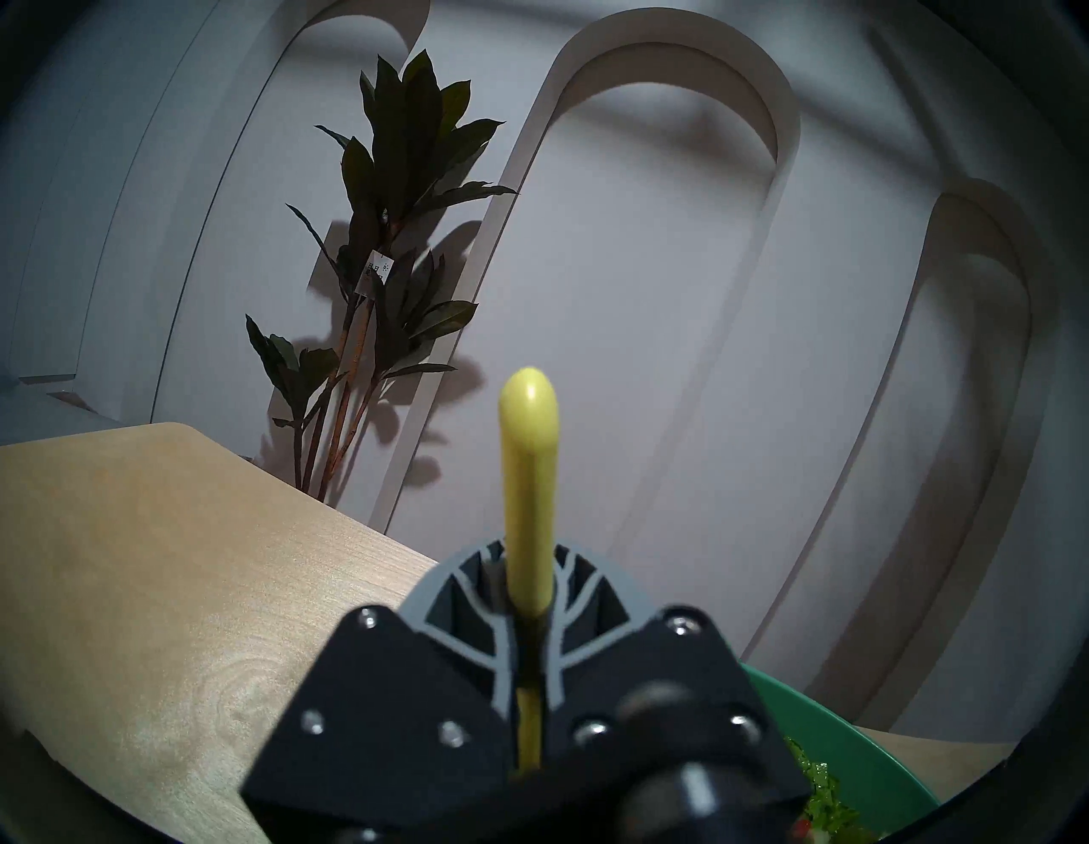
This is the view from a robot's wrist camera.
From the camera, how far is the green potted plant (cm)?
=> 118.1 centimetres
